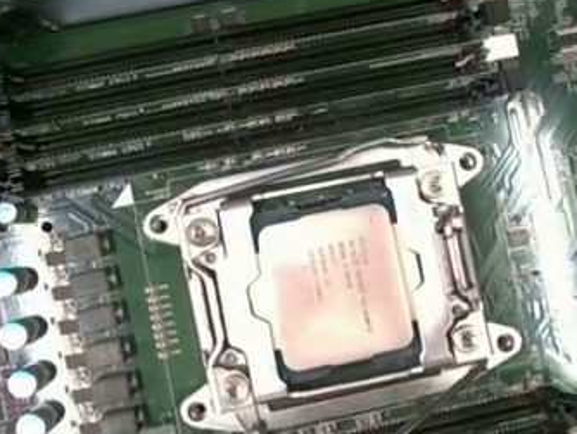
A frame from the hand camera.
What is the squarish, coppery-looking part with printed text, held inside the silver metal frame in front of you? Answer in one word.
Processor
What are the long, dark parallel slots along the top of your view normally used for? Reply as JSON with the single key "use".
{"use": "holding memory modules"}
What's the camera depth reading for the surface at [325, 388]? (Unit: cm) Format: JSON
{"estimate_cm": 19.8}
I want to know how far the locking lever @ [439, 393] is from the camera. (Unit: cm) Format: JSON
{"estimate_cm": 20.3}
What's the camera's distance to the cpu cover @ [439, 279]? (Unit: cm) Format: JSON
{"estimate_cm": 19.8}
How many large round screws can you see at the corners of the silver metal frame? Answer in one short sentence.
There are four large round screws on the frame.
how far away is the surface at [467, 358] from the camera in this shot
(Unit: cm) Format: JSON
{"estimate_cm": 19.9}
